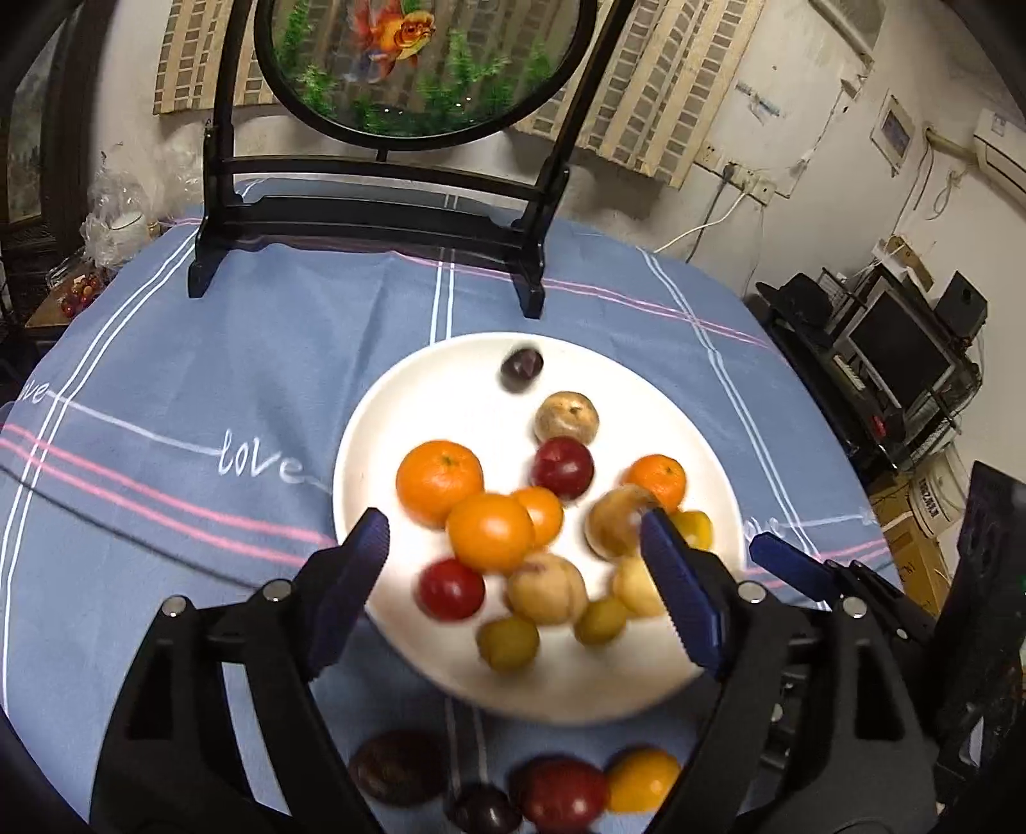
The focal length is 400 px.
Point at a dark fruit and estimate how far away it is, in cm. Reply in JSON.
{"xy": [564, 467], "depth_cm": 21.4}
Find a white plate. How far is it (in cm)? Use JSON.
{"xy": [443, 392], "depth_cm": 25.5}
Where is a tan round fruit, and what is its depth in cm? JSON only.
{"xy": [546, 592], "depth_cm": 16.4}
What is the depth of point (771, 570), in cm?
16.1
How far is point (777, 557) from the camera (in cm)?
16.0
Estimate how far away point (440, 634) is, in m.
0.156
